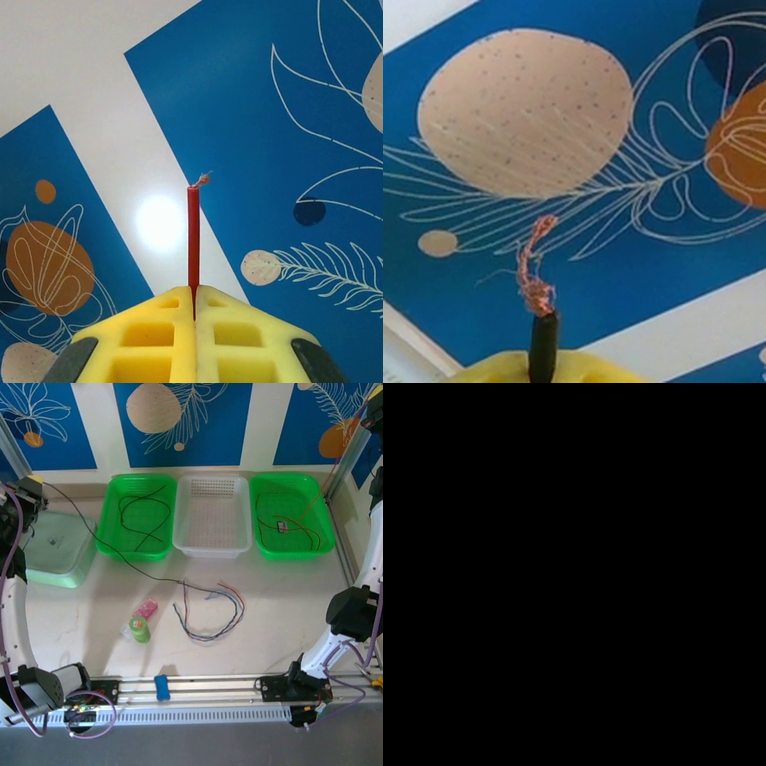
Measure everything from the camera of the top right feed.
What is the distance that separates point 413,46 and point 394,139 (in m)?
0.09

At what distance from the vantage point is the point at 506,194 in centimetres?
60.5

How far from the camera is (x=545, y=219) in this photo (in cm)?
61.9

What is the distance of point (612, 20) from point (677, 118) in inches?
4.47

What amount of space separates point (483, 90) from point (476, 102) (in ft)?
0.04

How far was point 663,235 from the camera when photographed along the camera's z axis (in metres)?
0.67

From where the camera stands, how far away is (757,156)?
623 millimetres

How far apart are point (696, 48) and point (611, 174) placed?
0.14 m

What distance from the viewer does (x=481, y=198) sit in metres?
0.60

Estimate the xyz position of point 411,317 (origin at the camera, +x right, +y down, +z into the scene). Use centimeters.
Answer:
(-16.5, 12.7, 69.7)

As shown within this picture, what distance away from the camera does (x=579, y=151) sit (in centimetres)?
58.5

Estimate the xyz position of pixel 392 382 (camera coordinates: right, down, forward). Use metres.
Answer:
(-0.184, 0.191, 0.699)

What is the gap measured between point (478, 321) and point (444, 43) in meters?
0.33

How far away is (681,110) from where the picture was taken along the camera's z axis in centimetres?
57.4

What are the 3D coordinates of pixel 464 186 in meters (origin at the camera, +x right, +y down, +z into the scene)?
(-0.095, -0.005, 0.591)

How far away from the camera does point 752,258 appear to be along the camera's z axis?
0.72m

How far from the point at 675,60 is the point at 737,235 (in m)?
0.22

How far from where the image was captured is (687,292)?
0.74 m
